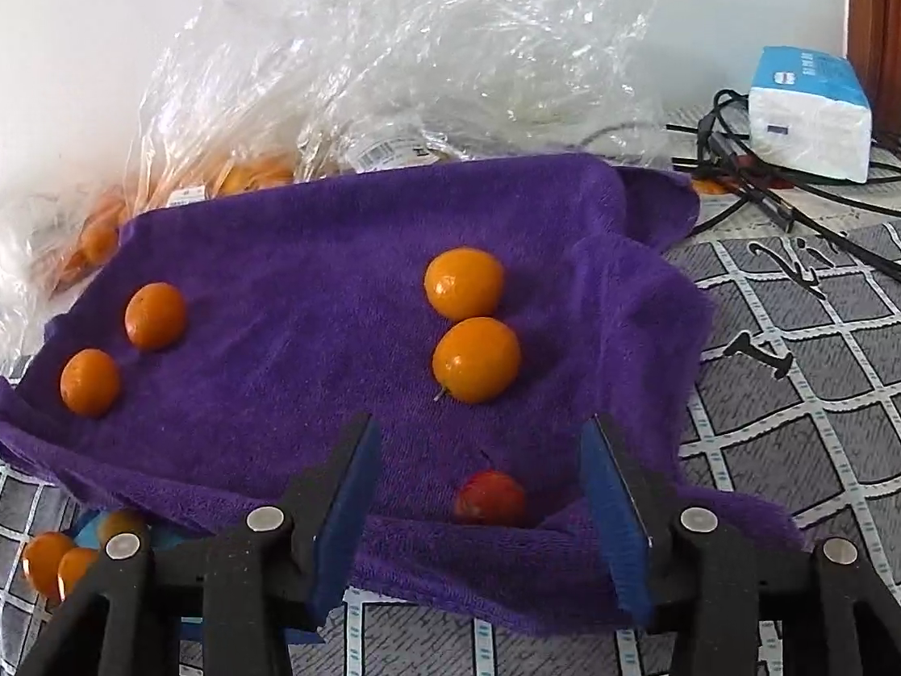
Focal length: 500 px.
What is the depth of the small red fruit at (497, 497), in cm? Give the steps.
Physical span ≈ 2.1 cm
Edges: (455, 496), (525, 499)
Span in pixels = √((525 − 455)² + (499 − 496)²) = 70 px
Distance = focal length × physical span ÷ span in pixels = 500 × 2.1 ÷ 70 = 15.0 cm
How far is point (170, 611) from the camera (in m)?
0.056
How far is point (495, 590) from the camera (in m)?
0.115
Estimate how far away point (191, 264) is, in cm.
30.0
